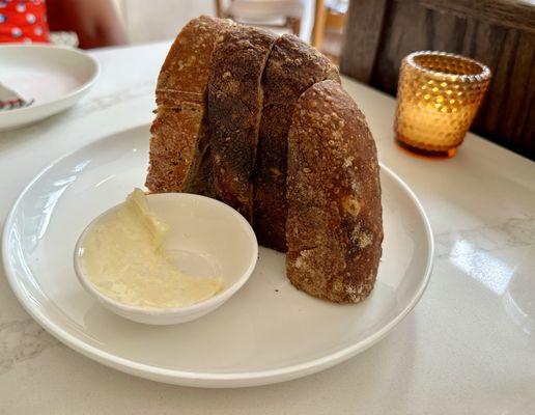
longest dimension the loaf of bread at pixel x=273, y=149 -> 0.150 m.
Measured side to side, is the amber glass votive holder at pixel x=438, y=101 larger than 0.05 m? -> Yep.
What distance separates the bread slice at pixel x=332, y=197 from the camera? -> 0.358 m.
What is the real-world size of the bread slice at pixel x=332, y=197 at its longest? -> 0.101 m.
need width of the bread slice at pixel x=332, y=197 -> 0.042 m.
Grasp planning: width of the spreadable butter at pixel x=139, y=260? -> 0.042 m.
